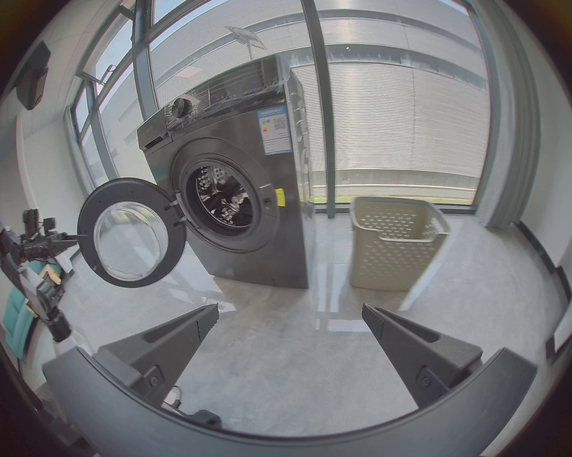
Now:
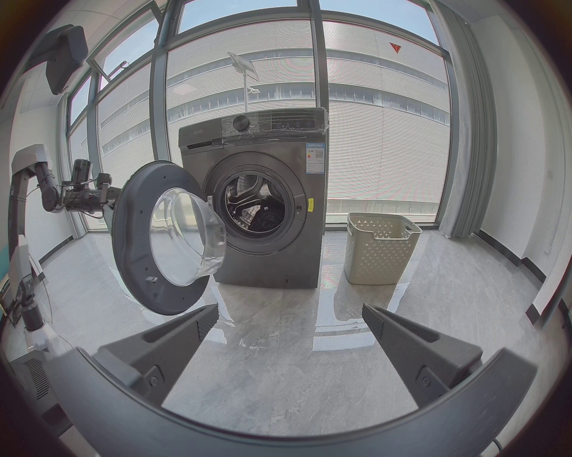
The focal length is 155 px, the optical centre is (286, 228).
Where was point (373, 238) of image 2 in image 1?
[379, 239]
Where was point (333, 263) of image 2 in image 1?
[337, 255]
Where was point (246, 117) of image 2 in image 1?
[182, 99]
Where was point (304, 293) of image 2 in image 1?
[294, 294]
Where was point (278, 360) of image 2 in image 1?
[249, 366]
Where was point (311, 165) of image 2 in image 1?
[270, 142]
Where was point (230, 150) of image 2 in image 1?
[180, 142]
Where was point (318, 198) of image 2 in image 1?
[289, 187]
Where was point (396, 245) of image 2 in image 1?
[413, 248]
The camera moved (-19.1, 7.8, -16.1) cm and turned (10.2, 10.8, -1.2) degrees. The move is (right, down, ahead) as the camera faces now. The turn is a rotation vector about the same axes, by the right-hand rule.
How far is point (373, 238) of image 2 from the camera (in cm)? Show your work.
Match in image 1: (379, 239)
Lens distortion: too large to triangulate
Depth by eye ≈ 66.0 cm
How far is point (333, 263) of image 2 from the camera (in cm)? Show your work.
Match in image 1: (337, 255)
Lens distortion: small
With the camera's turn undone = (337, 255) rotated by (-10.2, -10.8, 1.2) degrees = (307, 284)
Parallax in x = 307 - 333 = -26 px
Pixels from centre = 307 - 286 = 21 px
Depth = (focal length * move right - pixels from centre * move ahead) / parallax = (155 * (-19.1) - 21 * (-16.1)) / (-26) = (-2960.5 - (-338.1)) / (-26) = -2622.4 / (-26) = 100.9 cm
